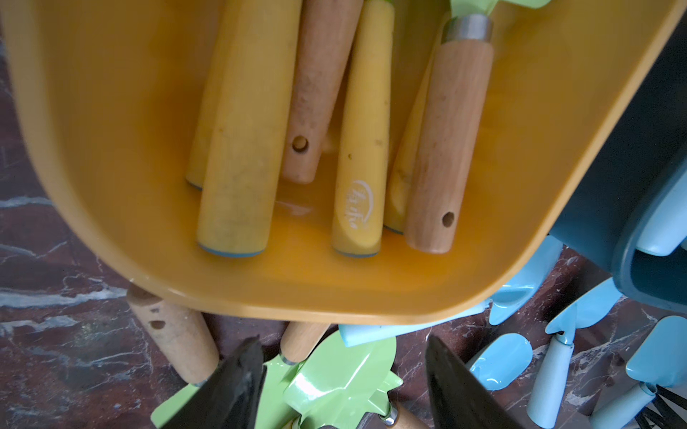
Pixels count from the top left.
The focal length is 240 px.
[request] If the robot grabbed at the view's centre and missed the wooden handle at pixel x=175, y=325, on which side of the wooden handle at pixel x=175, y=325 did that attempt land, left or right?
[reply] Right
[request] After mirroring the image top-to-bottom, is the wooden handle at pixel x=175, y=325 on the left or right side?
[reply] Left
